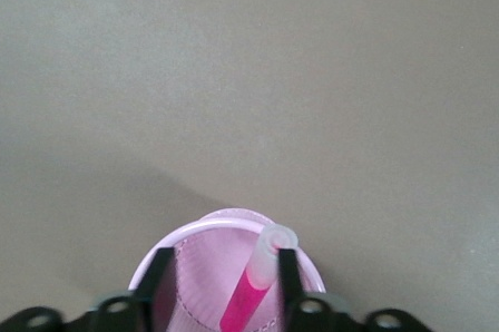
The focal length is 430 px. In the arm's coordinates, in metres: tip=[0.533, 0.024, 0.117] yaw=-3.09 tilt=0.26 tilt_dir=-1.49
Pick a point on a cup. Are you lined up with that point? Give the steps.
Cup: pixel (199, 308)
Where the gripper would land: (238, 257)
Offset right in the picture ≈ -0.025 m
Offset up in the picture ≈ -0.031 m
Picture right, in the arm's axes = (cos(yaw), sin(yaw)) = (cos(-3.09), sin(-3.09)) = (-0.999, -0.052)
Picture up, in the arm's axes = (-sin(yaw), cos(yaw)) = (0.052, -0.999)
Move = offset right × picture right + offset up × picture up = -0.025 × (-0.999, -0.052) + (-0.031) × (0.052, -0.999) = (0.023, 0.032) m
Target = tip + move = (0.533, 0.024) + (0.023, 0.032) = (0.556, 0.056) m
Distance to move = √(0.023² + 0.032²) = 0.039 m
Lined up (within 0.02 m)? 0.039 ≥ 0.02, so no
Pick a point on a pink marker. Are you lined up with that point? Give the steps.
Pink marker: pixel (252, 296)
Where the gripper would land: (238, 257)
Offset right in the picture ≈ 0.010 m
Offset up in the picture ≈ -0.008 m
Picture right, in the arm's axes = (cos(yaw), sin(yaw)) = (cos(-3.09), sin(-3.09)) = (-0.999, -0.052)
Picture up, in the arm's axes = (-sin(yaw), cos(yaw)) = (0.052, -0.999)
Move = offset right × picture right + offset up × picture up = 0.010 × (-0.999, -0.052) + (-0.008) × (0.052, -0.999) = (-0.010, 0.007) m
Target = tip + move = (0.533, 0.024) + (-0.010, 0.007) = (0.523, 0.031) m
Distance to move = √((-0.010)² + 0.007²) = 0.012 m
Lined up (within 0.02 m)? 0.012 < 0.02, so yes
